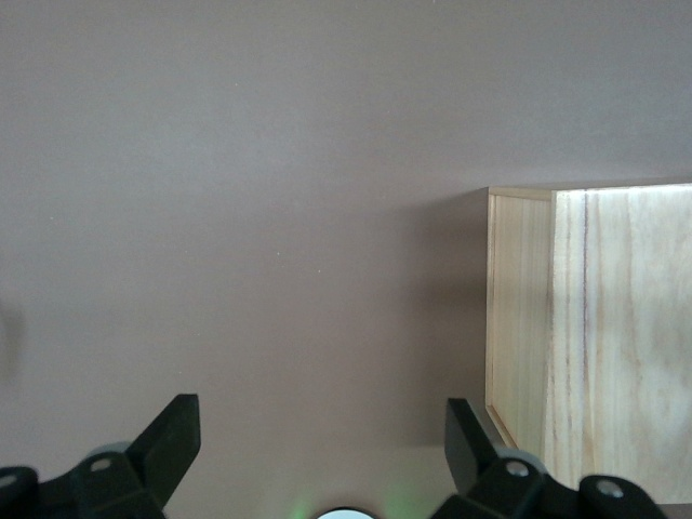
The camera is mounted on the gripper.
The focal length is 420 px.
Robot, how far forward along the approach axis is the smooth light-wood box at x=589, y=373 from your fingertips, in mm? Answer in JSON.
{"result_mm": 252}
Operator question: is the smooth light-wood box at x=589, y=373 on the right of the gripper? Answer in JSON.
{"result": true}
